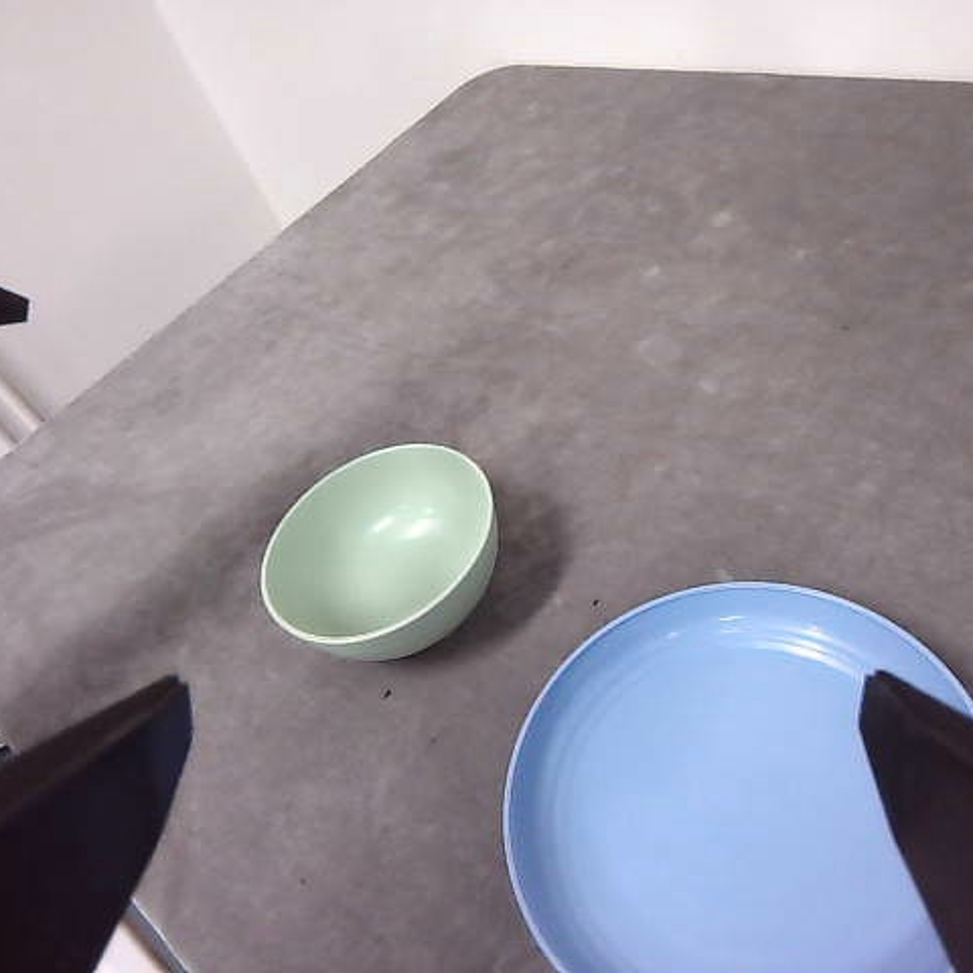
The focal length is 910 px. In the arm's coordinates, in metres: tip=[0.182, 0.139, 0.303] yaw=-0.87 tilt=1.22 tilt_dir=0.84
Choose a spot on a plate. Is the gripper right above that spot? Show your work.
Plate: at (734, 779)
Where the gripper would land: below the image
Offset right in the image ≈ -0.002 m
Offset up in the image ≈ 0.136 m
Image right, in the arm's axes = (cos(yaw), sin(yaw)) = (cos(-0.87), sin(-0.87)) = (0.645, -0.764)
Image up, in the arm's axes = (-sin(yaw), cos(yaw)) = (0.764, 0.645)
Move = offset right × image right + offset up × image up = -0.002 × (0.645, -0.764) + 0.136 × (0.764, 0.645) = (0.103, 0.089) m
Goal = tip + move = (0.182, 0.139) + (0.103, 0.089) = (0.285, 0.228) m
Length of the move = √(0.103² + 0.089²) = 0.136 m
Lined up (within 0.02 m)? 0.136 ≥ 0.02, so no
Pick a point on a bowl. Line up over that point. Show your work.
Bowl: at (382, 550)
Where the gripper would land: below the image
Offset right in the image ≈ -0.186 m
Offset up in the image ≈ 0.313 m
Image right, in the arm's axes = (cos(yaw), sin(yaw)) = (cos(-0.87), sin(-0.87)) = (0.645, -0.764)
Image up, in the arm's axes = (-sin(yaw), cos(yaw)) = (0.764, 0.645)
Move = offset right × image right + offset up × image up = -0.186 × (0.645, -0.764) + 0.313 × (0.764, 0.645) = (0.119, 0.344) m
Goal = tip + move = (0.182, 0.139) + (0.119, 0.344) = (0.301, 0.483) m
Length of the move = √(0.119² + 0.344²) = 0.364 m
Lined up before the move (within 0.02 m)? 0.364 ≥ 0.02, so no
